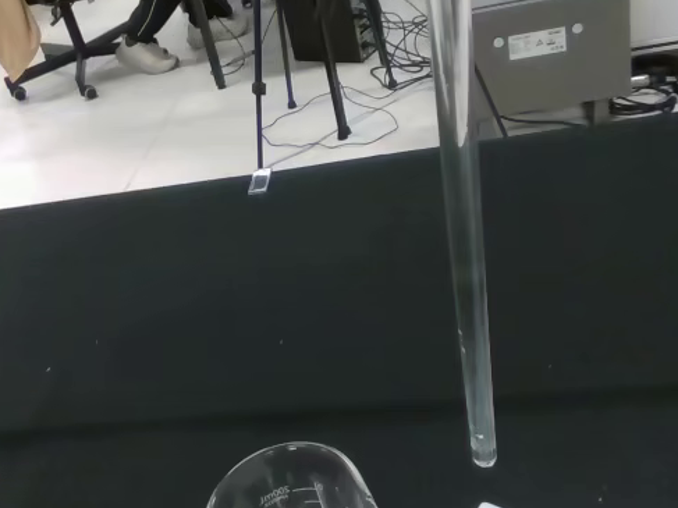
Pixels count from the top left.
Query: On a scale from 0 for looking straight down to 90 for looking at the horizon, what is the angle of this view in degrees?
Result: 57
